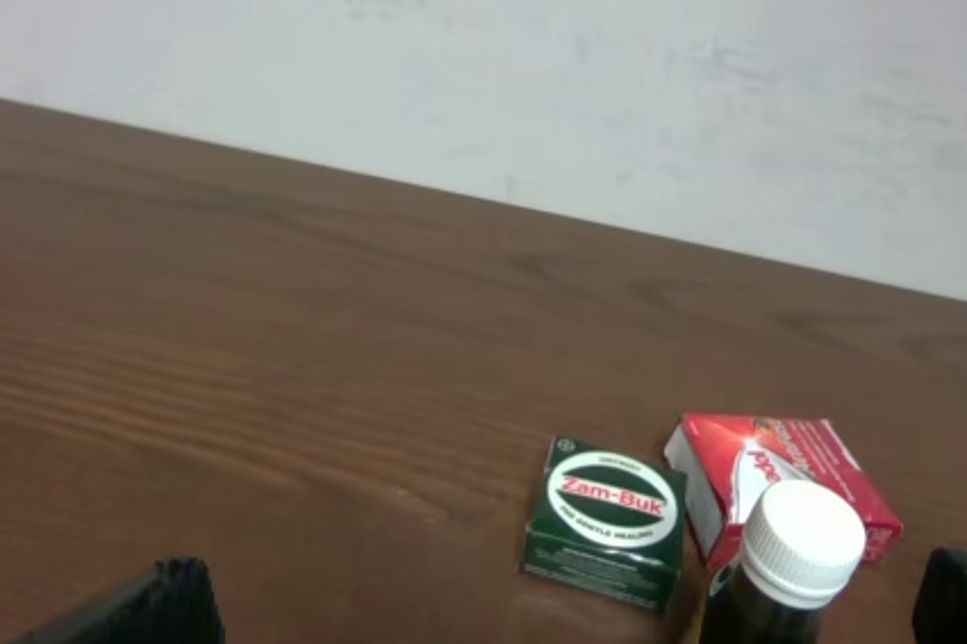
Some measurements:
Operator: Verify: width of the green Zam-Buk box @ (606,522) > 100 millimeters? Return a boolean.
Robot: false
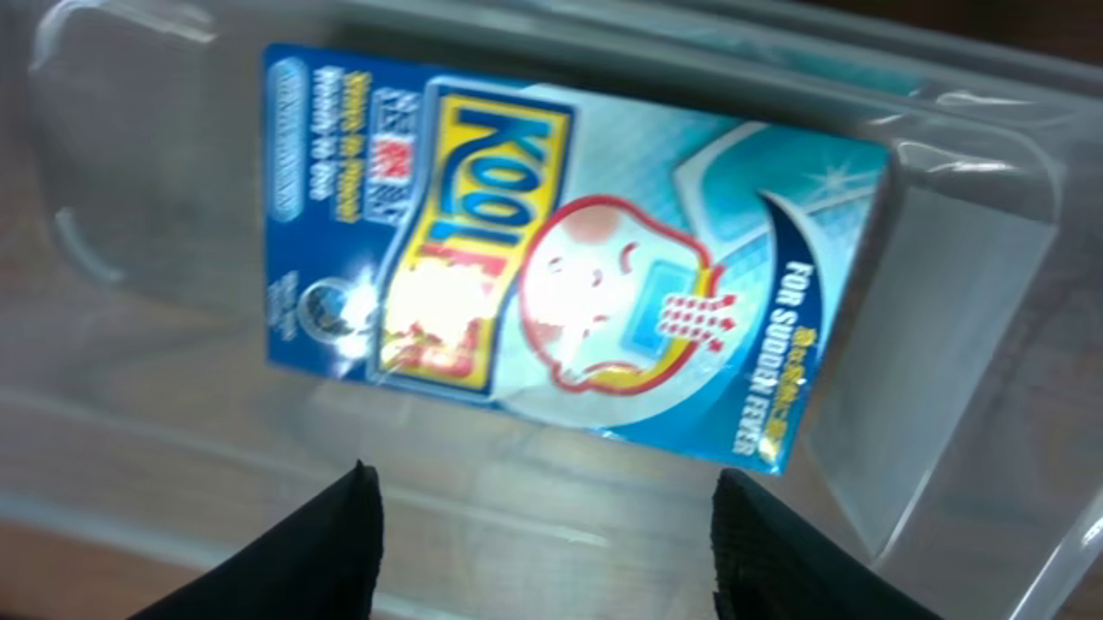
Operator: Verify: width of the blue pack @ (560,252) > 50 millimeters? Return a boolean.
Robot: true
